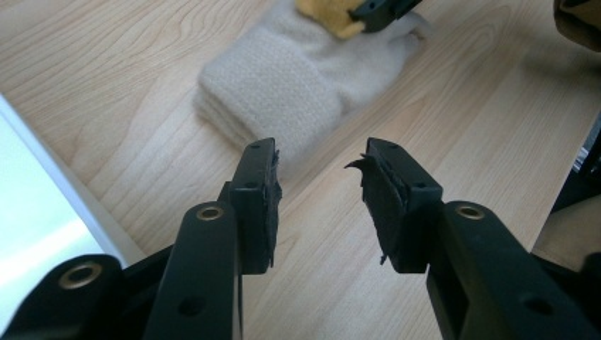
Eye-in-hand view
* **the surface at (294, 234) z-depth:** 7.1 inches
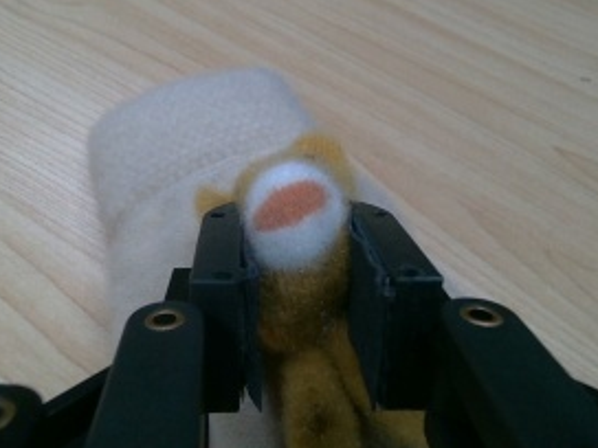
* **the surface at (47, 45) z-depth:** 7.5 inches
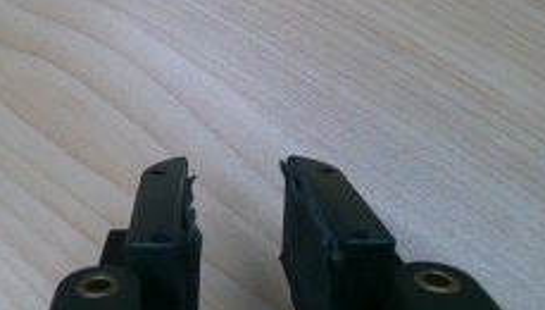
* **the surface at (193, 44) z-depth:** 6.1 inches
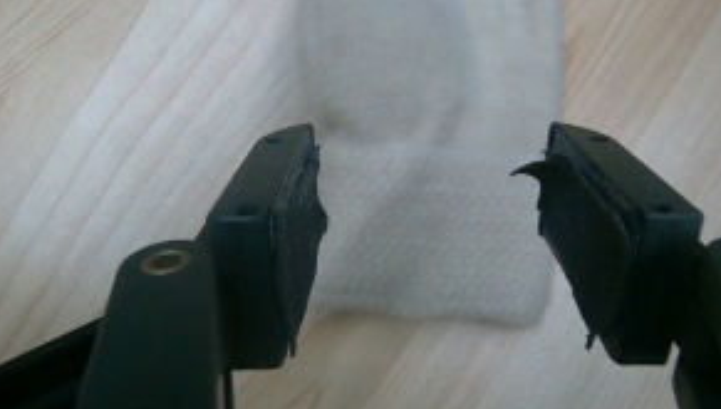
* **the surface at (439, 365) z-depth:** 6.5 inches
